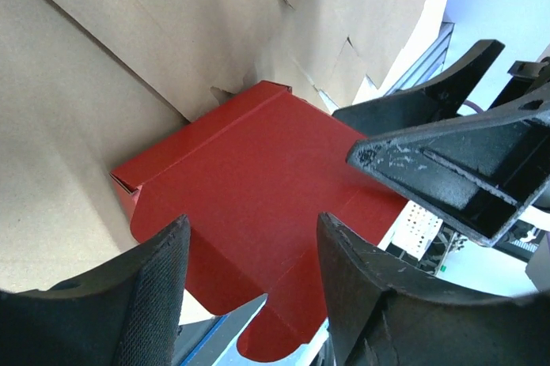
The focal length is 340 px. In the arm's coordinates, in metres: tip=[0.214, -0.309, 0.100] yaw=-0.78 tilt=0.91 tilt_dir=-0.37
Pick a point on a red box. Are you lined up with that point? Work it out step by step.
Red box: pixel (248, 171)
Going straight down, the gripper lands at: (208, 195)
Gap right in the image ≈ 0.027 m
Gap up in the image ≈ 0.003 m
Image right, in the arm's axes = (cos(yaw), sin(yaw)) = (cos(-0.78), sin(-0.78)) = (0.711, -0.703)
Image up, in the arm's axes = (-sin(yaw), cos(yaw)) = (0.703, 0.711)
Move = gap right × image right + gap up × image up = 0.027 × (0.711, -0.703) + 0.003 × (0.703, 0.711) = (0.021, -0.017) m
New position = tip + move = (0.214, -0.309) + (0.021, -0.017) = (0.235, -0.326) m
Distance to move = √(0.021² + (-0.017)²) = 0.027 m
Lined up (within 0.02 m)? 0.027 ≥ 0.02, so no
